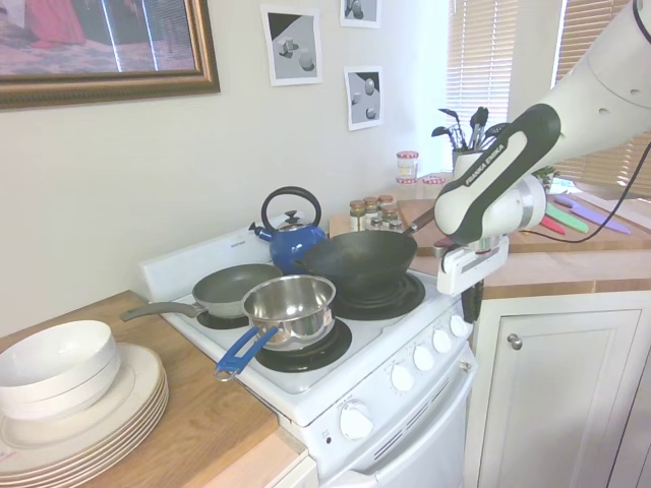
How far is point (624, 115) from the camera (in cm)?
42.4
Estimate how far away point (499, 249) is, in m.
0.811
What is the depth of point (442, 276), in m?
0.730
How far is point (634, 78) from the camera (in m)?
0.395
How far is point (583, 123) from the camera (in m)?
0.445
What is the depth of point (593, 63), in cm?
43.0
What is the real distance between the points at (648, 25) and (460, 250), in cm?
43.0
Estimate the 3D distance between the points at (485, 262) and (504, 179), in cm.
29.7
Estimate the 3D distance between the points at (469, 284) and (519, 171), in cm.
30.7
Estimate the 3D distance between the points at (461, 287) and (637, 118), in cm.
39.0
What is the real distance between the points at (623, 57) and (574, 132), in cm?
8.3
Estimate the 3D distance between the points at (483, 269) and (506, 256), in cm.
8.2
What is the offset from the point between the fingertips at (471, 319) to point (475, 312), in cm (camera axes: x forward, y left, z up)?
-1.9, -0.1, 1.8
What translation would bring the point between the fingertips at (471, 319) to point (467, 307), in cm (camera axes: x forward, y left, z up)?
-1.7, 1.5, 2.8
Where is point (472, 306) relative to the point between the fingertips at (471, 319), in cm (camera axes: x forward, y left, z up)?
-2.9, 0.9, 3.2
